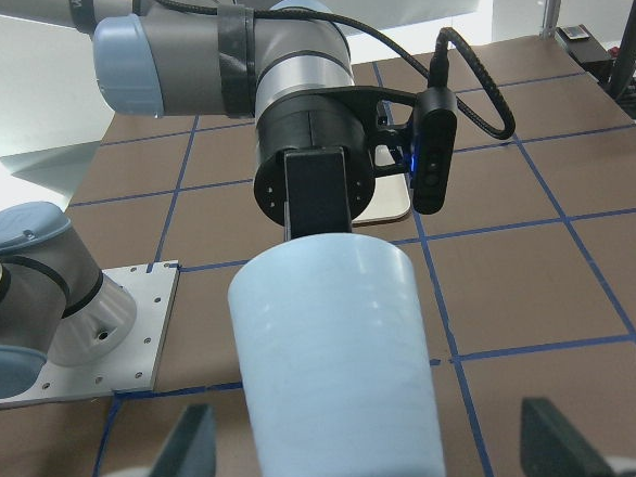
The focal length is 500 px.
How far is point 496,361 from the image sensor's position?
676 mm

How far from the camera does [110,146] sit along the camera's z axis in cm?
126.0

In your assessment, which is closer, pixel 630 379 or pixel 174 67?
pixel 174 67

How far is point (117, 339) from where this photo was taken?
77.7cm

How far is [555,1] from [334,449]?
143.9cm

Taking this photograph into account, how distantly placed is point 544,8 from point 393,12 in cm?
72.0

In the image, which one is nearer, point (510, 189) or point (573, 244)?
point (573, 244)

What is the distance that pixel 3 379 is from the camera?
22.07 inches

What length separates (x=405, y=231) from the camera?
0.883m

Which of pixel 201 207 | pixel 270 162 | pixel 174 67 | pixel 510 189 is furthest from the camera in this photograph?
pixel 201 207

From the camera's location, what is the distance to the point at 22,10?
44.5 centimetres

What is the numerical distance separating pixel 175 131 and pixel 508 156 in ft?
2.592

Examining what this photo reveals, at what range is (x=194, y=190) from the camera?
1071 mm

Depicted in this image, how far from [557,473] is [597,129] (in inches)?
41.69

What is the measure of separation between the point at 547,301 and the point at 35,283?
26.85 inches

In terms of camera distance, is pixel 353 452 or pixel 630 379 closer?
pixel 353 452

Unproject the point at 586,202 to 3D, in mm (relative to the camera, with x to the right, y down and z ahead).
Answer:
(465, -63, 864)

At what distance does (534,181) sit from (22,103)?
94.94 inches

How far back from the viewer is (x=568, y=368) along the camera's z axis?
0.652m

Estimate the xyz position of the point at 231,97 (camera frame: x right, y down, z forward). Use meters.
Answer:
(-0.063, -0.104, 0.370)

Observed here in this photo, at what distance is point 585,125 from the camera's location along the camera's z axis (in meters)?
1.024

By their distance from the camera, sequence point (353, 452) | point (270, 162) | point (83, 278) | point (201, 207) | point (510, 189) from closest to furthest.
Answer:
point (353, 452) < point (270, 162) < point (83, 278) < point (510, 189) < point (201, 207)

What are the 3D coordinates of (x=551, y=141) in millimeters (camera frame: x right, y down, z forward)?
(470, -195, 1002)
